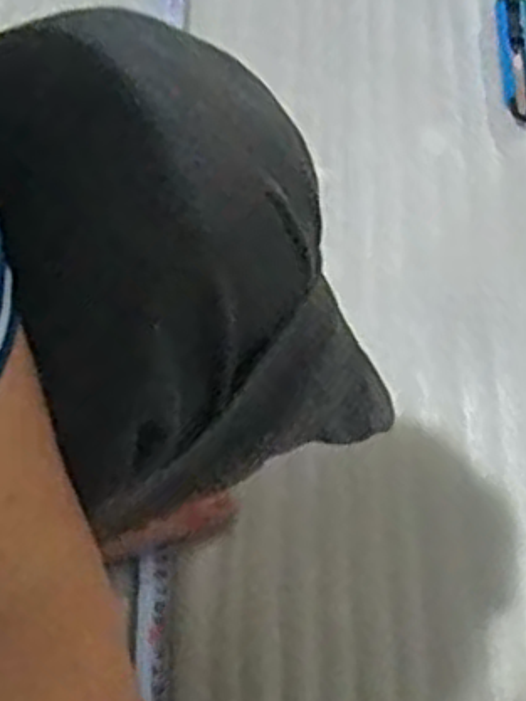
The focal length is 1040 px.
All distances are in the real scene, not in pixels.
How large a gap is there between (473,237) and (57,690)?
50.3 cm

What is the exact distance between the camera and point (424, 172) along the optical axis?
79.7 centimetres

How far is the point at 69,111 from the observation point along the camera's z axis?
0.298 m

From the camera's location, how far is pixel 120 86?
29.4 centimetres

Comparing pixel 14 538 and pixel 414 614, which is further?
pixel 414 614

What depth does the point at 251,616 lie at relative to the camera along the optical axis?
22.72 inches

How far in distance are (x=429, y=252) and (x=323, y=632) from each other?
28.9 cm

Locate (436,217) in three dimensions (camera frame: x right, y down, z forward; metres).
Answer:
(0.127, -0.096, 0.757)

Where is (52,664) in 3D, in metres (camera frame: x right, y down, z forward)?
(-0.063, 0.095, 0.315)

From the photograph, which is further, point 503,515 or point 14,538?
point 503,515

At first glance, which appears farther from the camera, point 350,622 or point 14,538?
point 350,622

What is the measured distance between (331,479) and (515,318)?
0.554 feet

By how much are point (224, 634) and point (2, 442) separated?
12.49 inches

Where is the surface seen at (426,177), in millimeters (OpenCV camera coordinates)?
(125, -131, 792)

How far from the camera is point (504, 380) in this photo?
0.636 meters

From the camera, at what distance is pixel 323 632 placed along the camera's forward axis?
0.563 meters

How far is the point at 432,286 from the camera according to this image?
27.32 inches

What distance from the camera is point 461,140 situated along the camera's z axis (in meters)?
0.815

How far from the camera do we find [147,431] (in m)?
0.326

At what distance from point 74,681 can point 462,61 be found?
703 millimetres

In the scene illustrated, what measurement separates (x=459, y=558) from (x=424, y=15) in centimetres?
56.1
